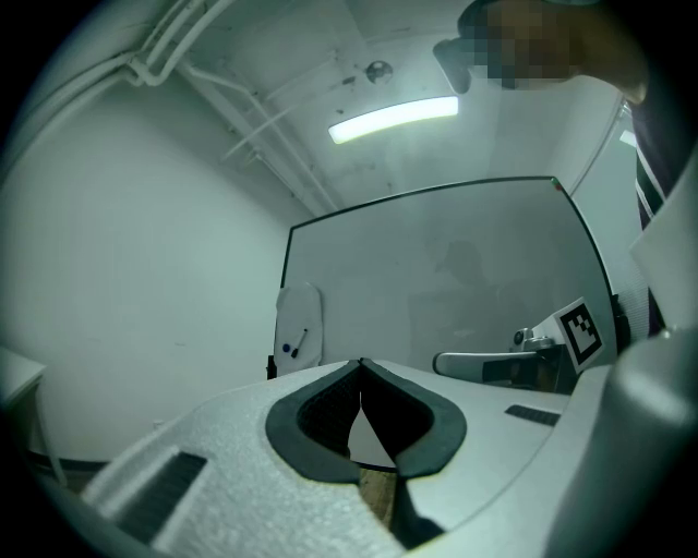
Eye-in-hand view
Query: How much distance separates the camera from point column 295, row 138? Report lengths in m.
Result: 1.805
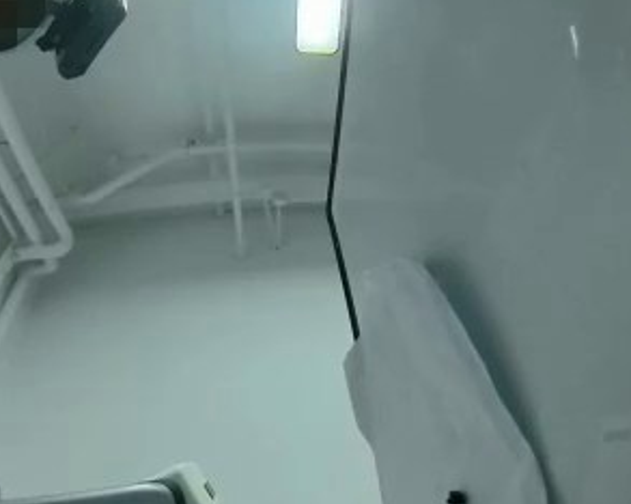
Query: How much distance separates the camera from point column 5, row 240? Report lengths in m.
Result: 1.610
